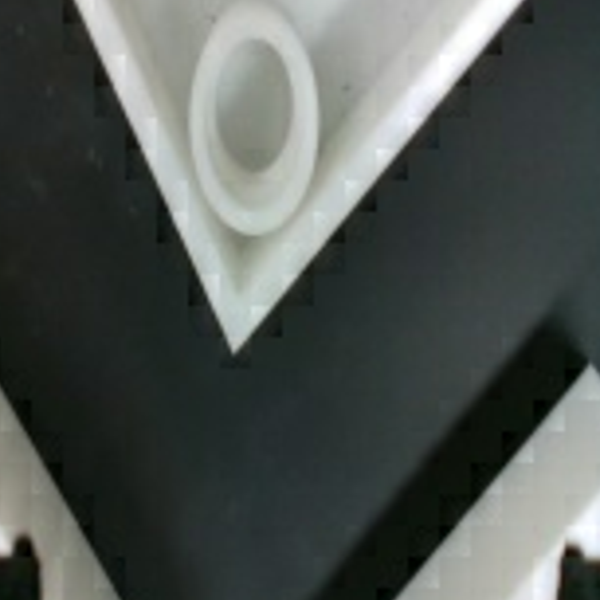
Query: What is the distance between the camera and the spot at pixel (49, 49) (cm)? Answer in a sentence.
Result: The camera is separated from the spot at pixel (49, 49) by 17.3 cm.
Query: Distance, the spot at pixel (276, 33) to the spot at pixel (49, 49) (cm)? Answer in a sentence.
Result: The segment joining the spot at pixel (276, 33) and the spot at pixel (49, 49) has a length of 7.0 cm.
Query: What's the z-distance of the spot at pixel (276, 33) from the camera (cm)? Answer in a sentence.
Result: The spot at pixel (276, 33) lies at roughly 15.2 cm from the camera.
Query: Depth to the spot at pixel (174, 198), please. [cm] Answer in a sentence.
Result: Along the camera's viewing axis, the spot at pixel (174, 198) is 15.4 cm out.
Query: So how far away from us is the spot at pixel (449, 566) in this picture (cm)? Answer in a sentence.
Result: The camera sees the spot at pixel (449, 566) at a depth of 20.9 cm.
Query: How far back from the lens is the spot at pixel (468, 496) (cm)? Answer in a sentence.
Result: From the lens, the spot at pixel (468, 496) is about 21.3 cm away.
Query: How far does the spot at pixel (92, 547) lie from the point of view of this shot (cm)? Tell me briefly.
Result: The depth of the spot at pixel (92, 547) is 20.4 cm.
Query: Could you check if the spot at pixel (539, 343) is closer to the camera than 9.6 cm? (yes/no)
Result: no
